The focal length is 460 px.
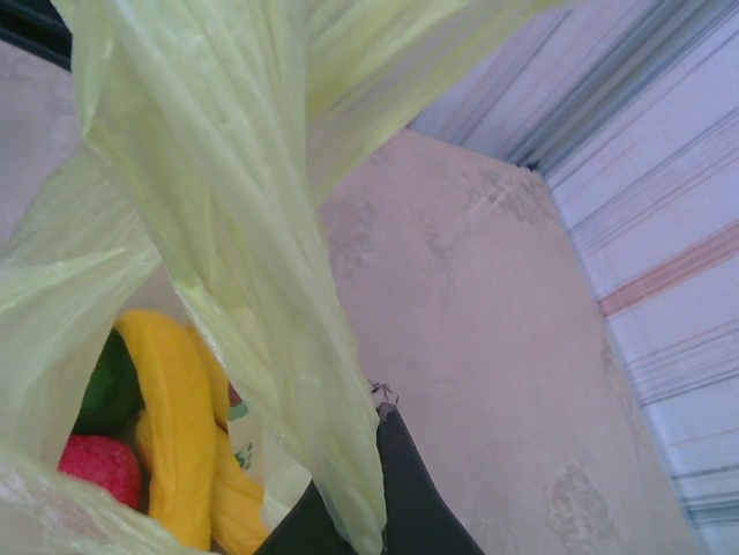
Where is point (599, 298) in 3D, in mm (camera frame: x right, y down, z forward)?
(341, 35, 662)

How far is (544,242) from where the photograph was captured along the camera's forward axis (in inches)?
25.71

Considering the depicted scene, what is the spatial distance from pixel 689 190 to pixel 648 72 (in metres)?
0.19

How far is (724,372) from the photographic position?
51.4 centimetres

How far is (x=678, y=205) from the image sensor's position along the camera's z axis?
0.59 m

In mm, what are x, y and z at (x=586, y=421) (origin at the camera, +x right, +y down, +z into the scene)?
(242, 162, 498)

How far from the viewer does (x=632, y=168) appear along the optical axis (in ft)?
2.14

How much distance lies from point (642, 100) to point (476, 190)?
280 mm

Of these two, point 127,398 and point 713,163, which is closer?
point 127,398

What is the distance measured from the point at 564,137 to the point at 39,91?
0.71 metres

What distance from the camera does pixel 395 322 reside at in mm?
448

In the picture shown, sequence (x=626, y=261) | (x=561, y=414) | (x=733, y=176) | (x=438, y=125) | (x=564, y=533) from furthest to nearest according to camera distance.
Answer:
(x=438, y=125) → (x=626, y=261) → (x=733, y=176) → (x=561, y=414) → (x=564, y=533)

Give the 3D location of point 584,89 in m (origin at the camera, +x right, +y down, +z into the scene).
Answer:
(0.336, -0.285, 0.696)

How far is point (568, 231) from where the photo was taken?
0.72 metres

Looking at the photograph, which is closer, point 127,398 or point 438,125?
point 127,398

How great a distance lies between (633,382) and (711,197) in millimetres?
251

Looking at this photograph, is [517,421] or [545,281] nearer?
[517,421]

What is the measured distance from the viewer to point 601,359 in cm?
57.0

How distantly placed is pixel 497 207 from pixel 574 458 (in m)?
0.34

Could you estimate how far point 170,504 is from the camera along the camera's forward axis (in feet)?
0.79

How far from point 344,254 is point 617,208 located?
0.44 meters

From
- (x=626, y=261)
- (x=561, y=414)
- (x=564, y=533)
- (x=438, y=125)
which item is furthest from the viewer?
(x=438, y=125)

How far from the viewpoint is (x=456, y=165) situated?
65.1cm
